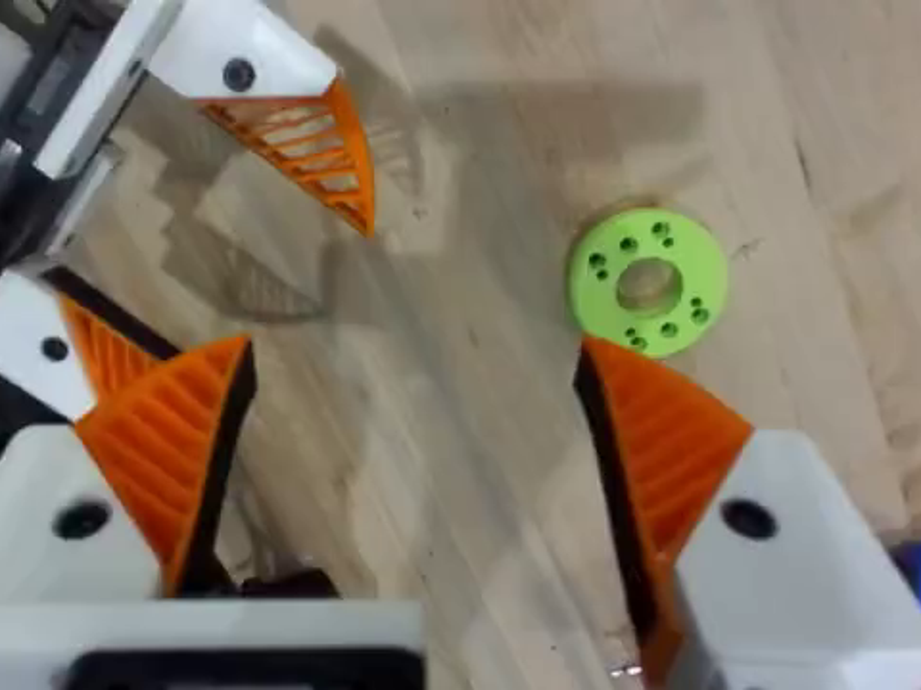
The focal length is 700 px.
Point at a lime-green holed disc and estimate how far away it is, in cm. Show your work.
Position in the image: (643, 232)
Opposite edges: (574, 251), (723, 307)
Size in pixels = sqrt((723 - 574)^2 + (307 - 251)^2) = 159 px
Actual size ≈ 9.2 cm
Depth = focal length * actual size / size in pixels = 700 * 9.2 / 159 = 40.5 cm
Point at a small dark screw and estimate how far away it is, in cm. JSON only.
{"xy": [238, 69], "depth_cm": 23.5}
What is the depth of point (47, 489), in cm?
12.1
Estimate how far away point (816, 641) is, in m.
0.094
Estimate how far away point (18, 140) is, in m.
0.227
